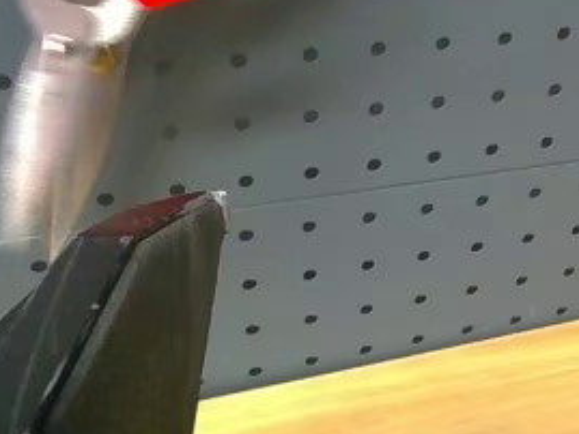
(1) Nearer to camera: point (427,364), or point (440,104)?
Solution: Of point (440,104) and point (427,364), the one nearer the lens is point (440,104).
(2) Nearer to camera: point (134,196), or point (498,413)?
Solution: Of point (498,413) and point (134,196), the one nearer the lens is point (134,196).
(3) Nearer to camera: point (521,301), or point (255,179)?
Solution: Of point (255,179) and point (521,301), the one nearer the lens is point (255,179).
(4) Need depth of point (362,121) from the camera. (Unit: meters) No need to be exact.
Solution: In camera coordinates, point (362,121) has a depth of 0.30 metres.
